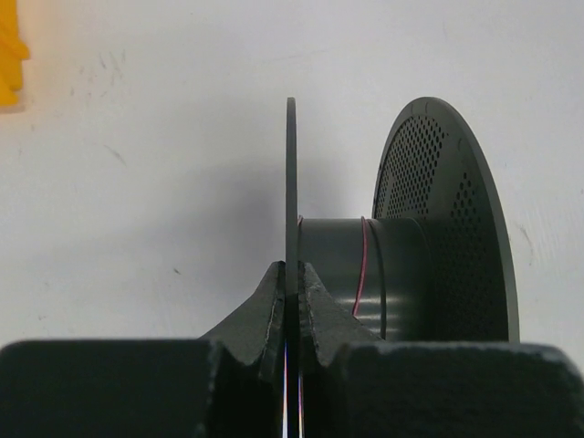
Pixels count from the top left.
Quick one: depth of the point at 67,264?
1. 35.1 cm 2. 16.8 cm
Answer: 1
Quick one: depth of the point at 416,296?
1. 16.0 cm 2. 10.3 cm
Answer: 1
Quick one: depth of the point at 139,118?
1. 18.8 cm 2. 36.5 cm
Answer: 2
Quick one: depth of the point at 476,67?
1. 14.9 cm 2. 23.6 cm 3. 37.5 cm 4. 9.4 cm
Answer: 3
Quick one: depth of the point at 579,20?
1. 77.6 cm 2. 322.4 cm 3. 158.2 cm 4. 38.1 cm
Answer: 4
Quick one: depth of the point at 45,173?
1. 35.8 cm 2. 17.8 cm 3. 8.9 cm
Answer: 1
